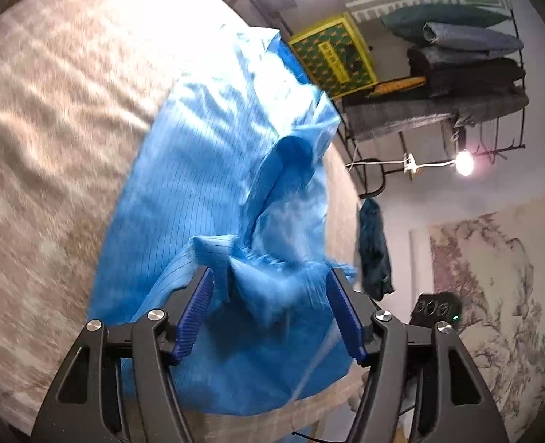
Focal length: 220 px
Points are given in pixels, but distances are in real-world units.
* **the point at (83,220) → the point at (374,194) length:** 1.395 meters.
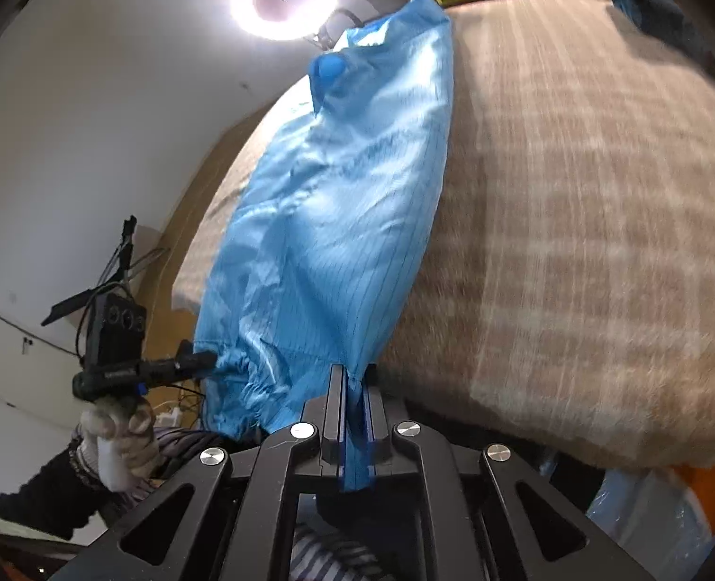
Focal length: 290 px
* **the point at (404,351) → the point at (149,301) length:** 1.953 meters.
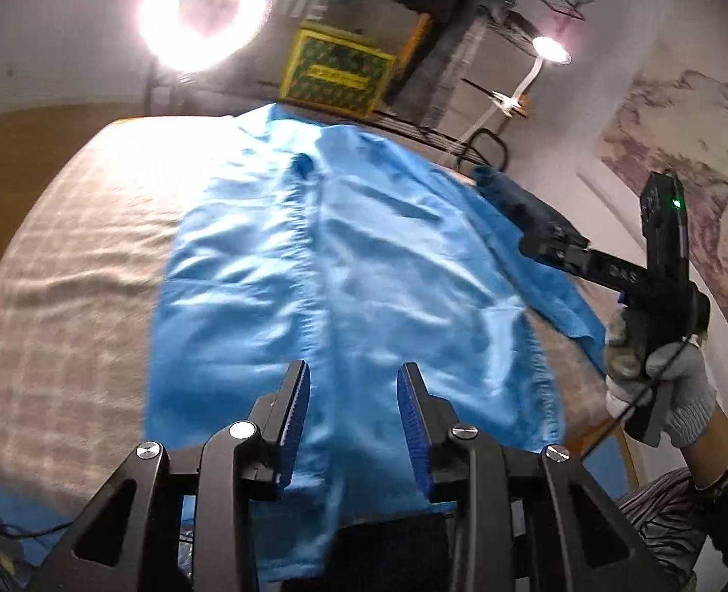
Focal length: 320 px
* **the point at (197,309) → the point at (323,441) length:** 0.138 meters.
